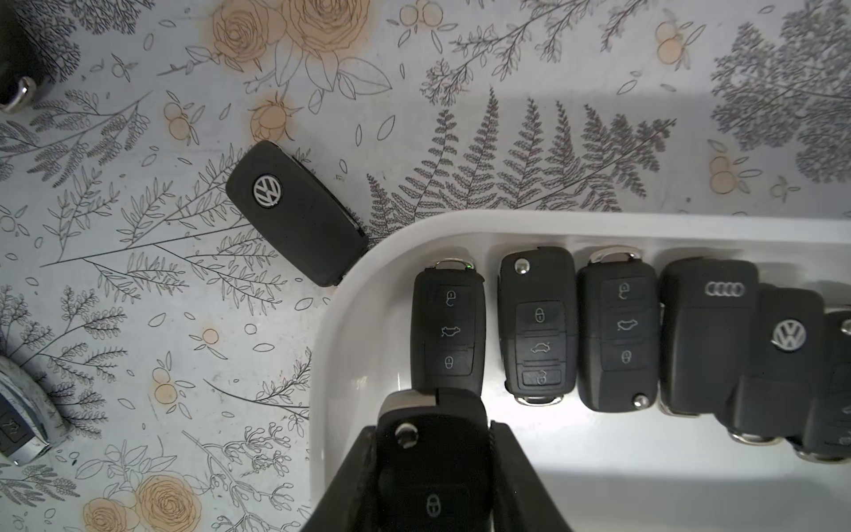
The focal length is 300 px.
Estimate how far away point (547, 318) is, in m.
0.129
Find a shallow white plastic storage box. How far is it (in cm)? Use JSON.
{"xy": [329, 350], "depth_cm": 8.6}
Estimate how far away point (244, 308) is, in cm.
15.6
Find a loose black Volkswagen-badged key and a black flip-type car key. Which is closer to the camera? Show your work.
Loose black Volkswagen-badged key: pixel (295, 216), depth ~ 13.1 cm
Black flip-type car key: pixel (430, 488), depth ~ 7.7 cm
Comparison: 7.7 < 13.1
Closer: black flip-type car key
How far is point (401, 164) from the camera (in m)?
0.143
